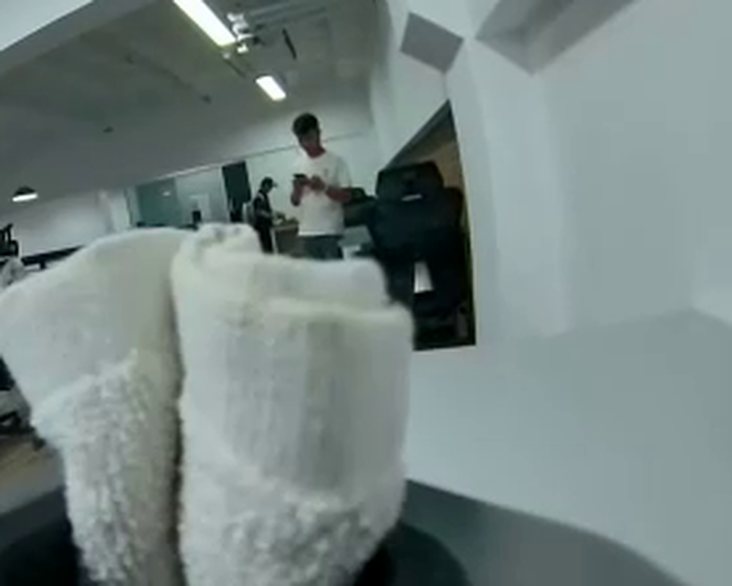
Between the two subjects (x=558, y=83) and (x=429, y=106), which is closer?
(x=558, y=83)

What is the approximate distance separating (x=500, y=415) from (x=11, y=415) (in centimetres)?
255.4

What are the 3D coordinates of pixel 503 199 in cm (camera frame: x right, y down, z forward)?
(45.2, -29.1, 133.0)

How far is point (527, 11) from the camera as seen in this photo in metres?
1.038

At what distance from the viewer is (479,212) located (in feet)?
5.059

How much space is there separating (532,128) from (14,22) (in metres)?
2.364

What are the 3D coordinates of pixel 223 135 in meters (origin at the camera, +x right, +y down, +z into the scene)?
(-1.794, -2.115, 4.815)

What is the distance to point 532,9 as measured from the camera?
102.4cm

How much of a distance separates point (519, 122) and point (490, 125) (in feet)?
0.307

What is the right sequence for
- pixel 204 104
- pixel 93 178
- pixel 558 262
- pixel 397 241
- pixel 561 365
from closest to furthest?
pixel 561 365 < pixel 558 262 < pixel 397 241 < pixel 93 178 < pixel 204 104

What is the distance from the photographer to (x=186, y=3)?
8.204 feet

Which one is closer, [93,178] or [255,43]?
[255,43]

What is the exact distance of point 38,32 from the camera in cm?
121.7

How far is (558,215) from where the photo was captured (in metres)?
1.308

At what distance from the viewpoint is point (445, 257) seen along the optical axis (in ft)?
7.323

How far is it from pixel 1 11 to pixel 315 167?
7.653ft

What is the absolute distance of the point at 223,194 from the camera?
4.961m

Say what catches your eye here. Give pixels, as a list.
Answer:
- cloth (215, 421)
